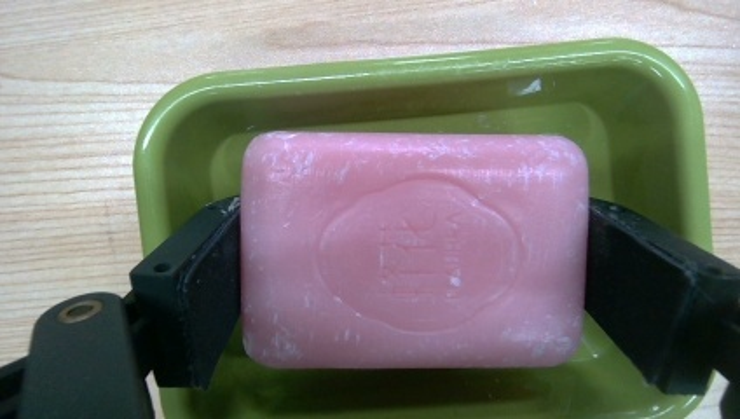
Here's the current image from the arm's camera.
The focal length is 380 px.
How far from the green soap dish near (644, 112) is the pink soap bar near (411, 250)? My estimate is 69mm.
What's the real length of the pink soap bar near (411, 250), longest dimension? Around 69mm, longest side.
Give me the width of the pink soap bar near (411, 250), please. The pink soap bar near (411, 250): about 46mm.
